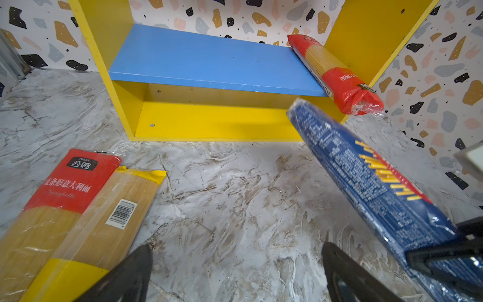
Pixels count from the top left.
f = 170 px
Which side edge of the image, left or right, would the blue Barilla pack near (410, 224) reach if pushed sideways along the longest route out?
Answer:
left
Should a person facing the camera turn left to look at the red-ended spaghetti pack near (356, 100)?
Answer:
yes
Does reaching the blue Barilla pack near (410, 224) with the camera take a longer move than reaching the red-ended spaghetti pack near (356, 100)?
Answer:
no
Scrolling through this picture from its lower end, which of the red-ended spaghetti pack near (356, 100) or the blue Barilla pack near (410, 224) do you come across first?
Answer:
the blue Barilla pack
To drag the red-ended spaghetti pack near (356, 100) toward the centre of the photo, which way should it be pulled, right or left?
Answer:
left
